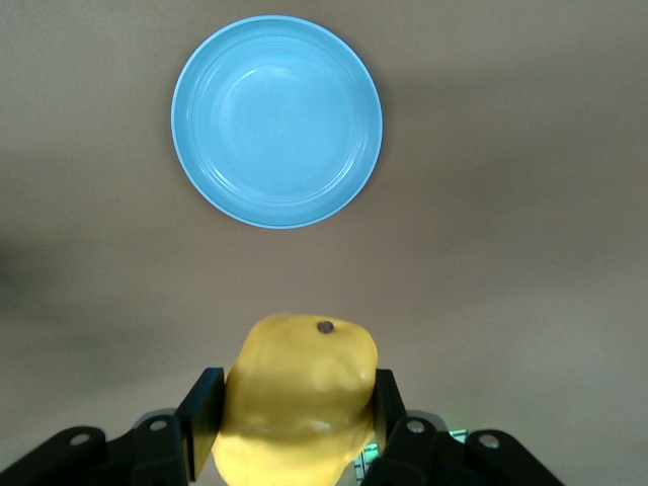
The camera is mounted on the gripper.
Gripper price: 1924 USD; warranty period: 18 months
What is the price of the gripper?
1924 USD
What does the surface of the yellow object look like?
Smooth and shiny
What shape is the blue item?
Round and flat
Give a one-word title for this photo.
Gripping
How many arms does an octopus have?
Eight arms
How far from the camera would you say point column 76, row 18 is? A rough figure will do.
Roughly 333 millimetres.
